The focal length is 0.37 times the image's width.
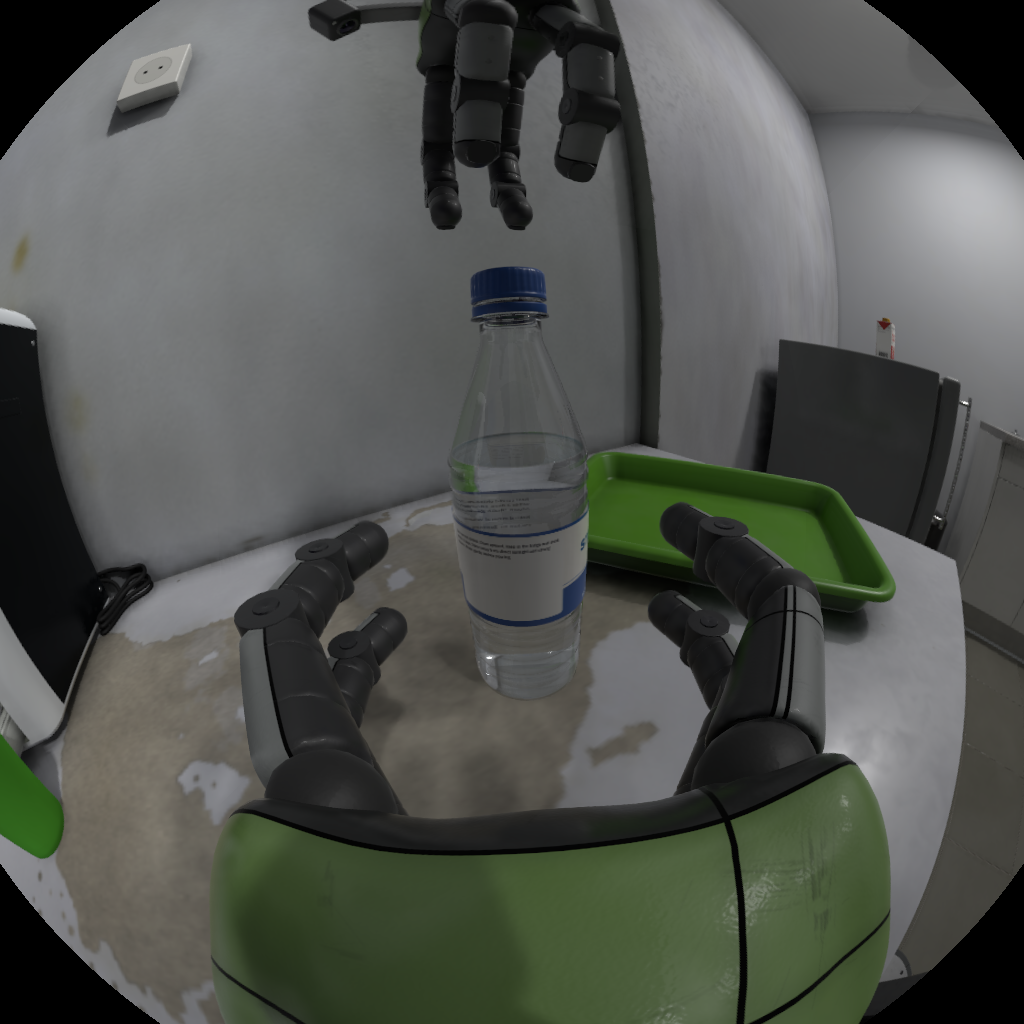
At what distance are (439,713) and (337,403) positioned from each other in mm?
350

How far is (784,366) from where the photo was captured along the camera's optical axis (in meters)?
0.771

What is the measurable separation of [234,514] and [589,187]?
709 millimetres

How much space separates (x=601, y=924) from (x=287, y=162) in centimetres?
54.9

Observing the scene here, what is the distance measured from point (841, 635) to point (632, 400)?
0.544 m

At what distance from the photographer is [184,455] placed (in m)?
0.301

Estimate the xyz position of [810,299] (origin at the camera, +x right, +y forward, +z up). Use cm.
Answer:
(121.9, 100.6, 86.8)

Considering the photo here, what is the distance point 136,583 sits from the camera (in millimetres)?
269

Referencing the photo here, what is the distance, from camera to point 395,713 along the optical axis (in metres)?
0.190

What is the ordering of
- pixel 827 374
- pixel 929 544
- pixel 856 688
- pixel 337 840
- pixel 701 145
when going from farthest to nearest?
pixel 929 544 > pixel 827 374 > pixel 701 145 > pixel 856 688 > pixel 337 840

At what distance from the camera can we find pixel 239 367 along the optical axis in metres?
0.309

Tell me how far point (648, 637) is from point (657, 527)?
16.6 cm

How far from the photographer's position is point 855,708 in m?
0.140

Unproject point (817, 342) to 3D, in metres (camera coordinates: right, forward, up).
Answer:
(1.359, 1.152, 0.754)

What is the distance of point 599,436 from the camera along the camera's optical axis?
63.1cm

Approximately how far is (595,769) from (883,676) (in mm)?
220

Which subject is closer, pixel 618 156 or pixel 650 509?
pixel 650 509

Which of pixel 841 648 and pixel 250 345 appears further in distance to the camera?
pixel 250 345

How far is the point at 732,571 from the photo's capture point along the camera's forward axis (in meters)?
0.084

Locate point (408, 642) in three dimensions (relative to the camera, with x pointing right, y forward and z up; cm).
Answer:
(-7.3, 24.6, -9.2)

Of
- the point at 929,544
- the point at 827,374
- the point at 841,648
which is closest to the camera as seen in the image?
the point at 841,648

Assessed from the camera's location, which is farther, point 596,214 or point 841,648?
point 596,214

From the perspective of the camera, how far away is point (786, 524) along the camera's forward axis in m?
0.356
